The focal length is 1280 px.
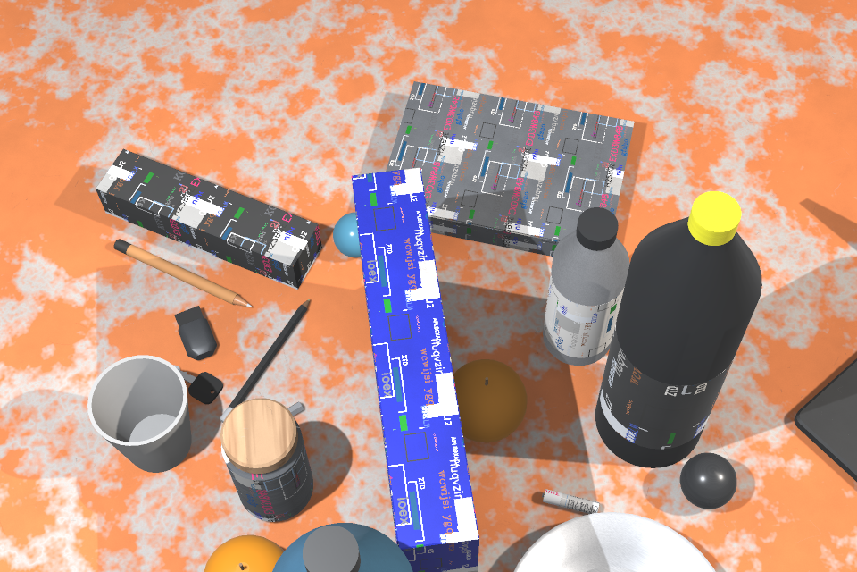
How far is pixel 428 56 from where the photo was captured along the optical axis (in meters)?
1.25

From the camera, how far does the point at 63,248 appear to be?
1.14 meters

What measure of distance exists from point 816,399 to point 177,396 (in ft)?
1.70

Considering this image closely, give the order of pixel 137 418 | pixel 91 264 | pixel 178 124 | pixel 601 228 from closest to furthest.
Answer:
pixel 601 228
pixel 137 418
pixel 91 264
pixel 178 124

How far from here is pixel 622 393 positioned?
950 millimetres

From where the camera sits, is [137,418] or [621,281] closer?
[621,281]

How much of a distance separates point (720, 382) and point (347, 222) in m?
0.36

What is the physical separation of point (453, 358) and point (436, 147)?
7.96 inches

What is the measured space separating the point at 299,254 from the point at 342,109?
19.2cm

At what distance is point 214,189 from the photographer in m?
1.12

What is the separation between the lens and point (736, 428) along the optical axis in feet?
3.43

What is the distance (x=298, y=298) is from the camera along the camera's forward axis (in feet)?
3.65

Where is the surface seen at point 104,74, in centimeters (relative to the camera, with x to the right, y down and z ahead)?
(-31.4, -20.5, 124.1)

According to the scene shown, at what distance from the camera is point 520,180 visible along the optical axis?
3.739 feet

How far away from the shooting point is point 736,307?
825mm

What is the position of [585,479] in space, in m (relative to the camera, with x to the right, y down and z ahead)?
(0.126, 0.155, 1.027)

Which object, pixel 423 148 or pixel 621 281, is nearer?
pixel 621 281
